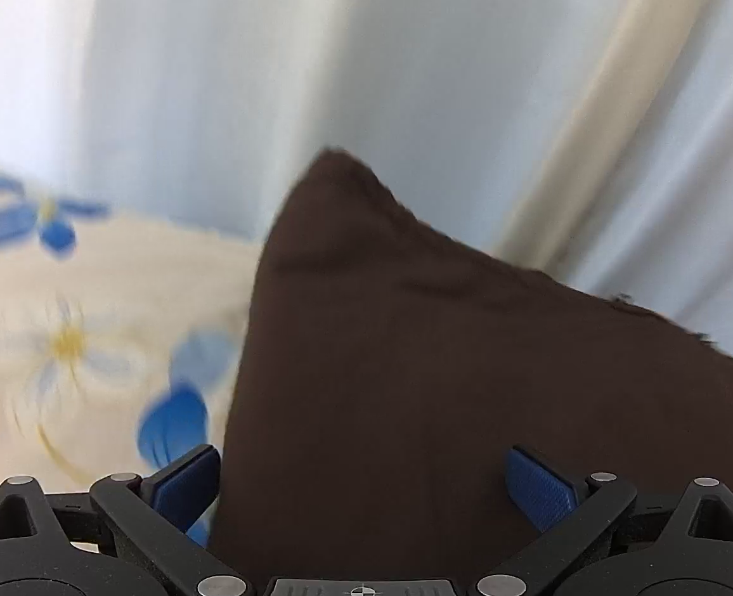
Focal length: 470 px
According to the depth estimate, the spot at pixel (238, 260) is 30.3cm from the camera.
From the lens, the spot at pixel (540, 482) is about 10.9cm away.
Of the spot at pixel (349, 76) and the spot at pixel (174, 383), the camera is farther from the spot at pixel (349, 76).
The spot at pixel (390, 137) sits 34.6cm from the camera.
